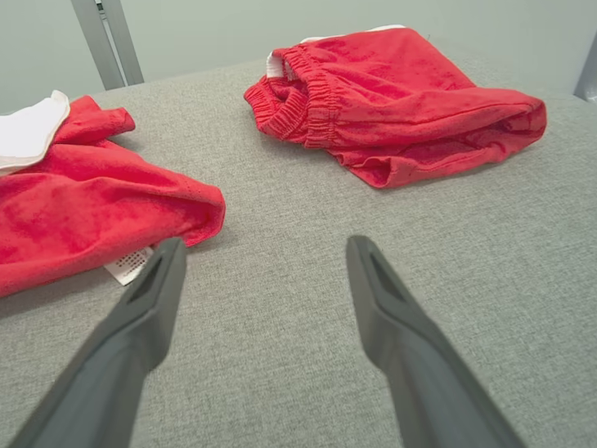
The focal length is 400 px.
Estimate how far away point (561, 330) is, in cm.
18.7
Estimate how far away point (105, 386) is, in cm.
6.7
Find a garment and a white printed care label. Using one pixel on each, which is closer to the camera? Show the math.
Garment: at (361, 94), depth ≈ 26.0 cm
White printed care label: at (122, 268), depth ≈ 22.9 cm
Compare the depths: 22.9 < 26.0
Closer: white printed care label
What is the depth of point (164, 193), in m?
0.222
